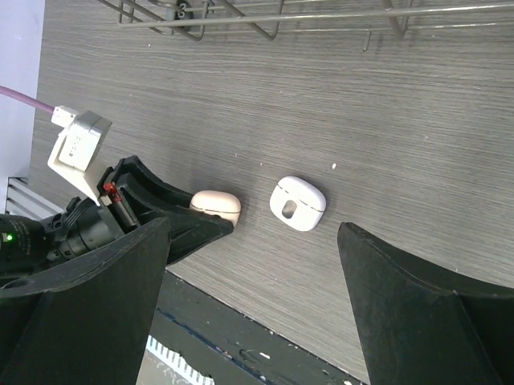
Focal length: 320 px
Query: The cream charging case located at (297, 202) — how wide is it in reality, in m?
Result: 0.052m
